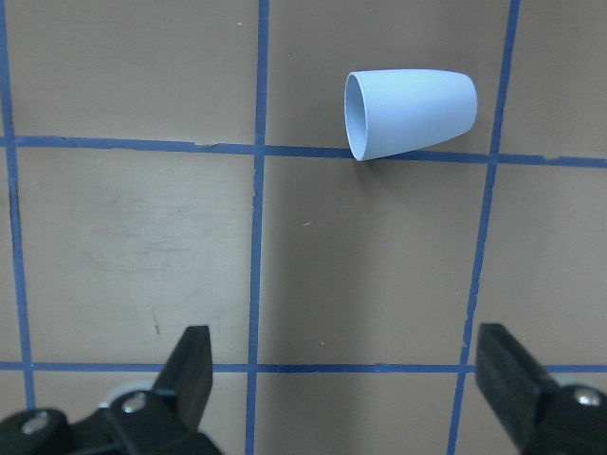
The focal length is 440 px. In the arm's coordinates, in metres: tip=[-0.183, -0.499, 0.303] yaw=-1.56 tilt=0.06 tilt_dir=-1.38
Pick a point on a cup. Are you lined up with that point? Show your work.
Cup: at (401, 111)
Where the gripper would land: (312, 206)
Error right in the picture ≈ 0.074 m
Error up in the picture ≈ 0.089 m
Picture right, in the arm's axes = (cos(yaw), sin(yaw)) = (cos(-1.56), sin(-1.56)) = (0.011, -1.000)
Picture up, in the arm's axes = (-sin(yaw), cos(yaw)) = (1.000, 0.011)
Move = error right × picture right + error up × picture up = 0.074 × (0.011, -1.000) + 0.089 × (1.000, 0.011) = (0.090, -0.073) m
New position = tip + move = (-0.183, -0.499) + (0.090, -0.073) = (-0.093, -0.572) m
Distance to move = √(0.090² + (-0.073)²) = 0.116 m
Lined up (within 0.02 m)? 0.116 ≥ 0.02, so no
